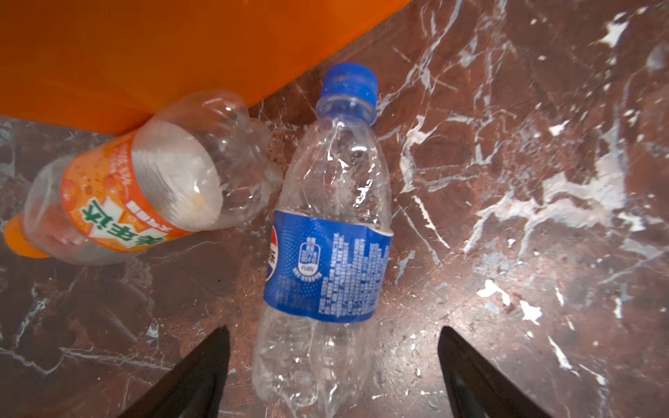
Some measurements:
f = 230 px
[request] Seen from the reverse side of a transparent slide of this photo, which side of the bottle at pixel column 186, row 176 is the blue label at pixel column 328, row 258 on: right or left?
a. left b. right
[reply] a. left
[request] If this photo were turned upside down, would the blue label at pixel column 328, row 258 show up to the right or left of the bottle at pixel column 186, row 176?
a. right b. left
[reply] b. left
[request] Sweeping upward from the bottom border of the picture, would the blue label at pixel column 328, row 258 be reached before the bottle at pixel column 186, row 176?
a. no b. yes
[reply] b. yes
